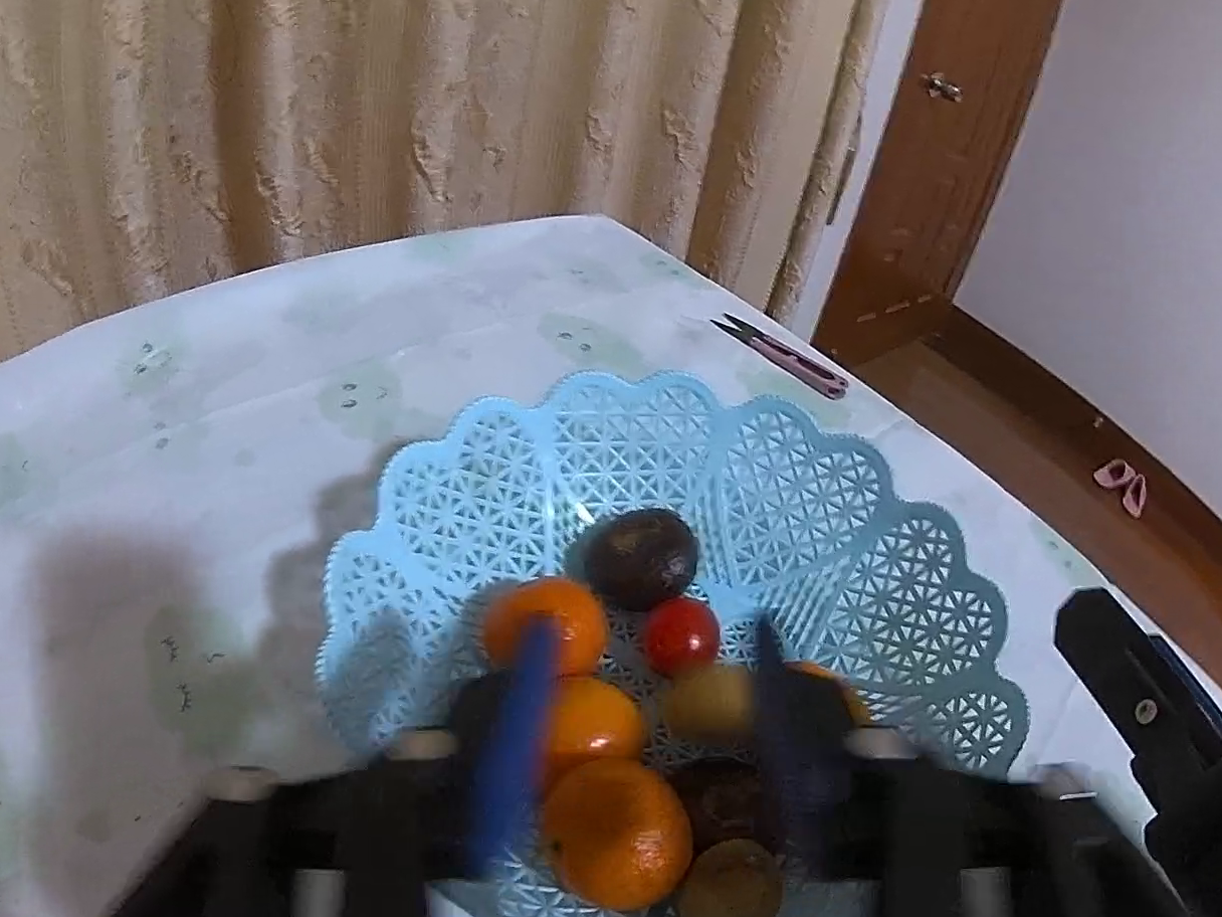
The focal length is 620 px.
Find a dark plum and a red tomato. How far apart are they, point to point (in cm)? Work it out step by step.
Dark plum: pixel (640, 557), depth ~ 21.5 cm
Red tomato: pixel (683, 635), depth ~ 19.6 cm
Difference across the image ~ 2.7 cm
Depth difference = 21.5 - 19.6 = 1.9 cm
Straight-line distance = sqrt(difference across the image**2 + depth difference**2) = sqrt(2.7**2 + 1.9**2) = 3.3 cm
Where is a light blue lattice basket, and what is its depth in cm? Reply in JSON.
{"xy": [809, 449], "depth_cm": 24.7}
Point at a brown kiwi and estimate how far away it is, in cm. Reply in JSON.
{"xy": [729, 892], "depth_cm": 11.9}
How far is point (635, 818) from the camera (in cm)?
12.6
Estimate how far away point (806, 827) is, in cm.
6.7
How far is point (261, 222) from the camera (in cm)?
44.9
